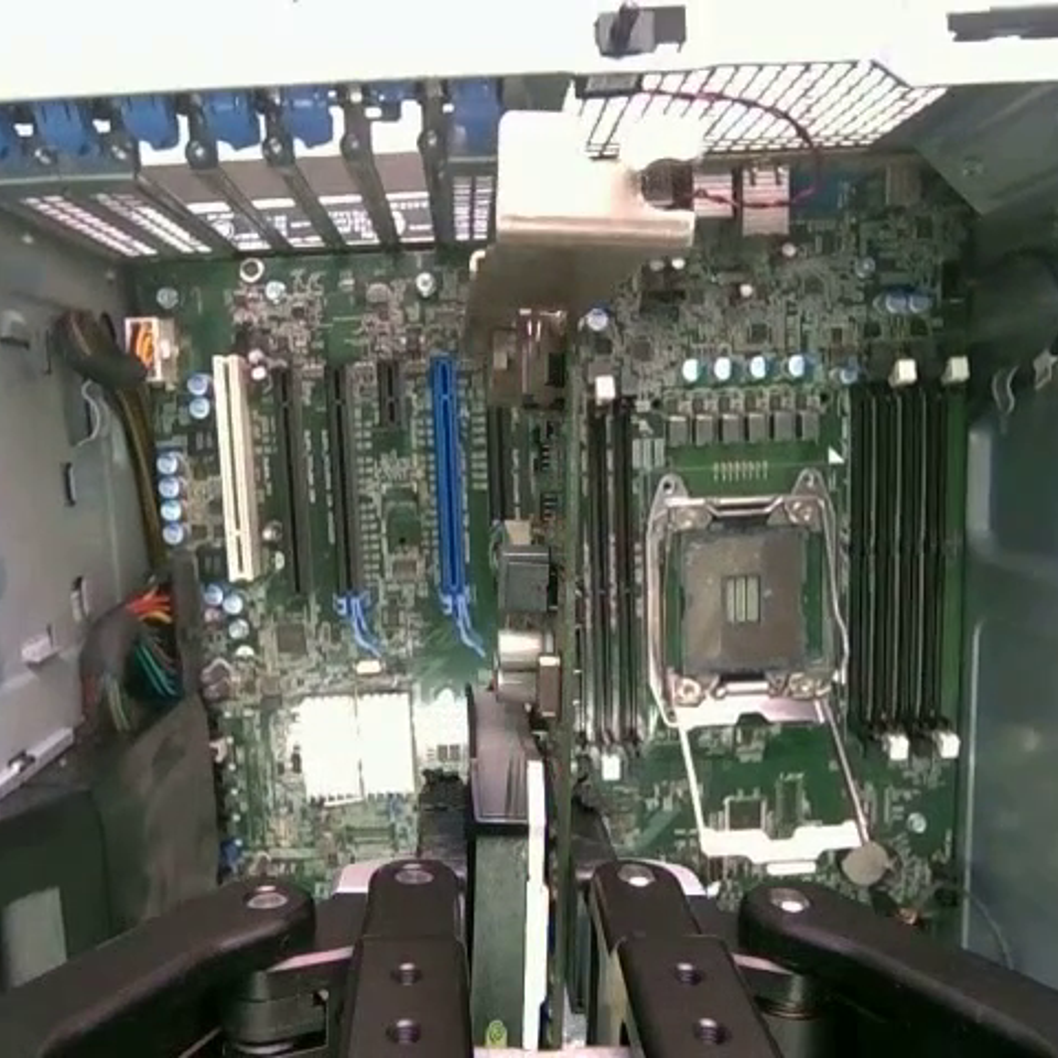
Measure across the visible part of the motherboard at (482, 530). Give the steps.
Actual size ≈ 31.7 cm
Opposite edges: (167, 526), (963, 537)
Size in pixels = √((963 − 167)² + (537 − 526)²) = 796 px
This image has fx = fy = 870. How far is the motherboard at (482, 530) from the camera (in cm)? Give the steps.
Depth = focal length × actual size ÷ size in pixels = 870 × 31.7 ÷ 796 = 34.6 cm
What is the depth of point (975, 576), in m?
0.344
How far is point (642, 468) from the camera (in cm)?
34.5
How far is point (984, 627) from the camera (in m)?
0.340
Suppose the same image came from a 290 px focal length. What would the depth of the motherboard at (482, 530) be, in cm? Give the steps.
Depth = focal length × actual size ÷ size in pixels = 290 × 31.7 ÷ 796 = 11.5 cm
